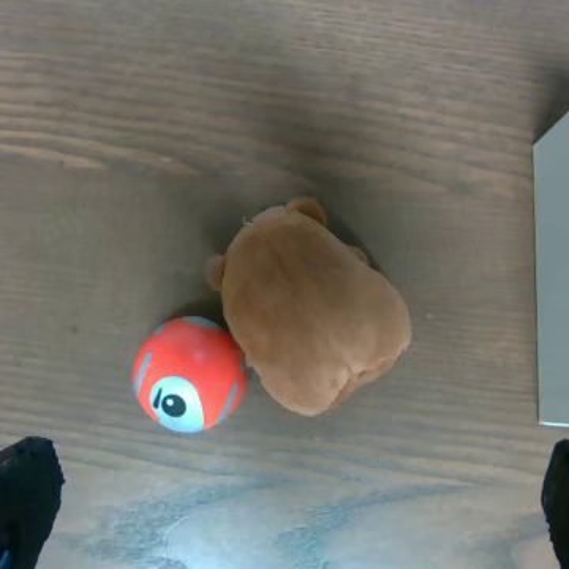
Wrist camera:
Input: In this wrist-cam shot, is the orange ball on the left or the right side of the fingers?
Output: left
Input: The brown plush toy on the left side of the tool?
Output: no
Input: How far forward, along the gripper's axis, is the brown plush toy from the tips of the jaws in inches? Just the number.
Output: 5.0
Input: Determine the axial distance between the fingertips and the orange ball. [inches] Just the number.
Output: 5.1
